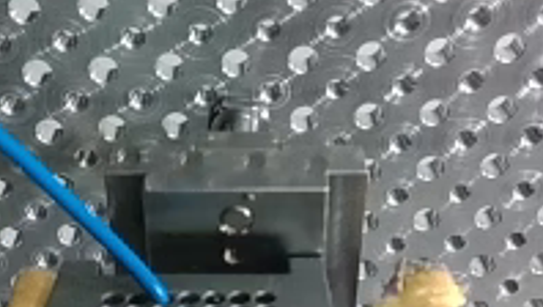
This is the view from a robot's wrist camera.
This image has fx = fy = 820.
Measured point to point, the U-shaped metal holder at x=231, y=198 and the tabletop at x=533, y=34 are 15.3 cm apart.
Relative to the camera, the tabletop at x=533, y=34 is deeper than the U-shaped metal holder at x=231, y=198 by 12.3 cm.
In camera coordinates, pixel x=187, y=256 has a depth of 12.8 cm.
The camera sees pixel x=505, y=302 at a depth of 29.5 cm.
